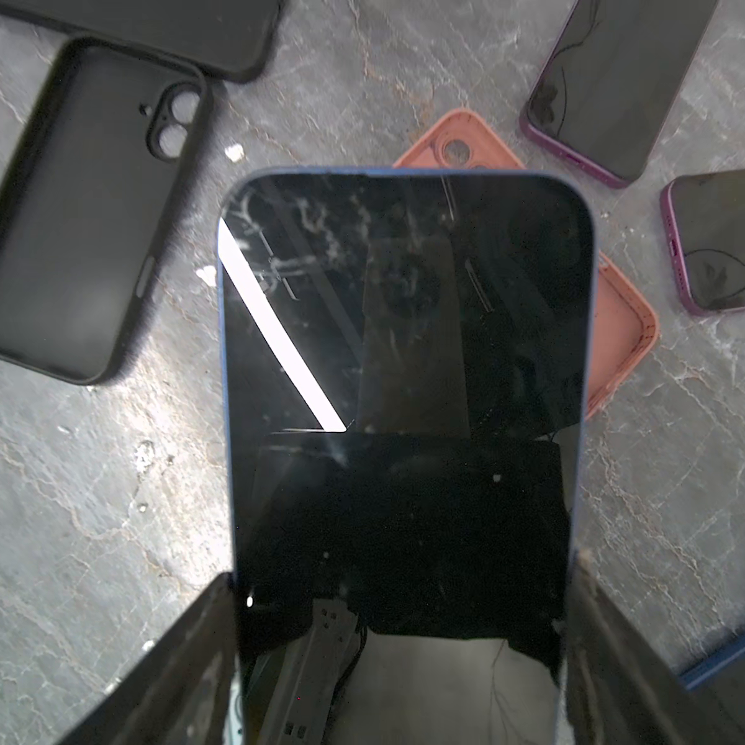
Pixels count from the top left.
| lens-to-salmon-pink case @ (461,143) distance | 0.222 m |
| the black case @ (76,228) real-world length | 0.153 m |
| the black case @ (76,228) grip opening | 0.077 m |
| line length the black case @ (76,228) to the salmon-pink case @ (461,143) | 0.193 m |
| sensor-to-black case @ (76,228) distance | 0.198 m |
